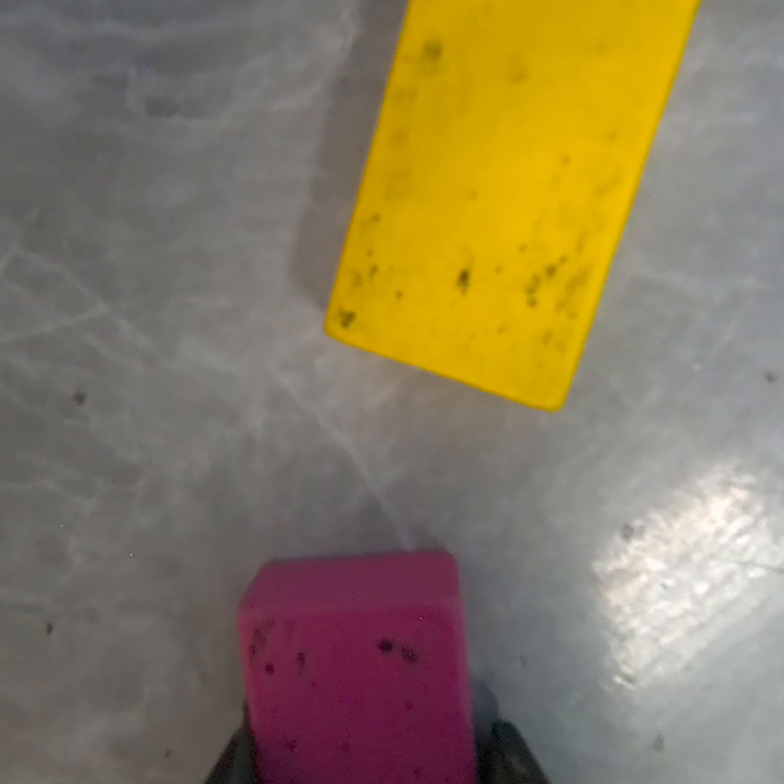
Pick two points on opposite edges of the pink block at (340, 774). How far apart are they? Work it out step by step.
True size ≈ 2.7 cm
Edge pixels: (261, 782), (474, 763)
Size in pixels = √((474 - 261)² + (782 - 763)²) = 214 px
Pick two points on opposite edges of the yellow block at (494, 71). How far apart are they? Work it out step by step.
True size ≈ 2.9 cm
Edge pixels: (400, 41), (656, 124)
Size in pixels = √((656 - 400)² + (124 - 41)²) = 269 px
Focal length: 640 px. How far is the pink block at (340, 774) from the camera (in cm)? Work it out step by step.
Depth = focal length × true size / size in pixels = 640 × 2.7 / 214 = 8.1 cm
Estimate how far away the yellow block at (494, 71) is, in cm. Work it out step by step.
Depth = focal length × true size / size in pixels = 640 × 2.9 / 269 = 6.9 cm
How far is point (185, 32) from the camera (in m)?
0.086
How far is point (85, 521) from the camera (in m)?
0.098
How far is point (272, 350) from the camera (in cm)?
9.2
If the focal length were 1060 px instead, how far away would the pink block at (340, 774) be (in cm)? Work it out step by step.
Depth = focal length × true size / size in pixels = 1060 × 2.7 / 214 = 13.4 cm
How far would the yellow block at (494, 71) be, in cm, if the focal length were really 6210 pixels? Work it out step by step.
Depth = focal length × true size / size in pixels = 6210 × 2.9 / 269 = 66.9 cm
